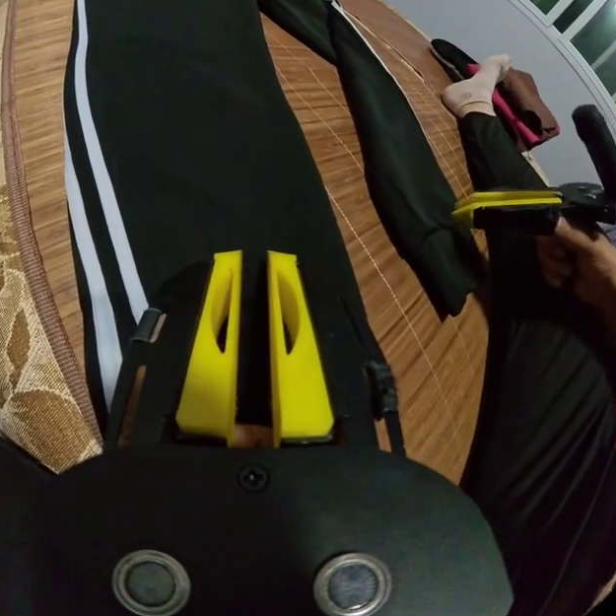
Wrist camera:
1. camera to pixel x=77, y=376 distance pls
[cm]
~14 cm
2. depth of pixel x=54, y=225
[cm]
~14 cm
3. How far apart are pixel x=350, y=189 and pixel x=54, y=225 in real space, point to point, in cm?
~30 cm
